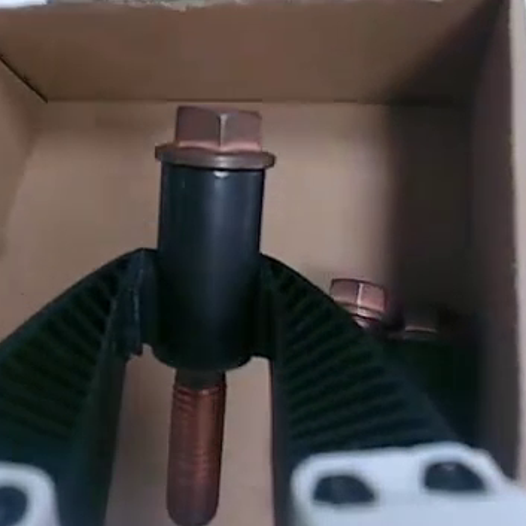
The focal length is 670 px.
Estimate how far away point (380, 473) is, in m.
0.077
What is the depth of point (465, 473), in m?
0.078
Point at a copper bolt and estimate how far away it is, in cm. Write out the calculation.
Location: (361, 298)
Endpoints: (343, 278), (386, 321)
Apparent span = sqrt((386 - 343)^2 + (321 - 278)^2) = 61 px
Real span ≈ 1.5 cm
Distance = focal length * real span / apparent span = 670 * 1.5 / 61 = 16.5 cm
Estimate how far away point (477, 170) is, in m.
0.188
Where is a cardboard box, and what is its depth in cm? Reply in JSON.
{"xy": [391, 93], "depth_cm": 20.7}
